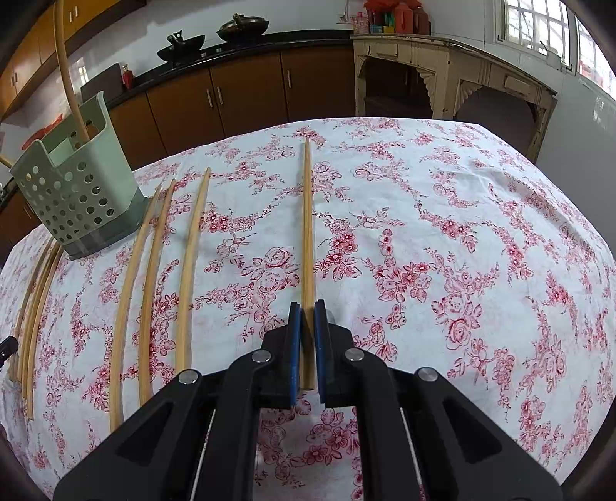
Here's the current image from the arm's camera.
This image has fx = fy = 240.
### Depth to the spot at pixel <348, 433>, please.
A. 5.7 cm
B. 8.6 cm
B

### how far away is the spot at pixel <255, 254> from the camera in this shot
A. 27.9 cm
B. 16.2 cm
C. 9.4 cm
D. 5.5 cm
B

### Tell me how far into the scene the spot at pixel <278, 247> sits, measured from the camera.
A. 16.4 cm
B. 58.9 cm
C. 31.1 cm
A

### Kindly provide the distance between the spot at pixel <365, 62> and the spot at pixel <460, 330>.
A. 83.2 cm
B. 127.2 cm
B

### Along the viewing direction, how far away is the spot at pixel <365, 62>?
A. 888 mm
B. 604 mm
A

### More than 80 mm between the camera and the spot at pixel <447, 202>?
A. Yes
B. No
A

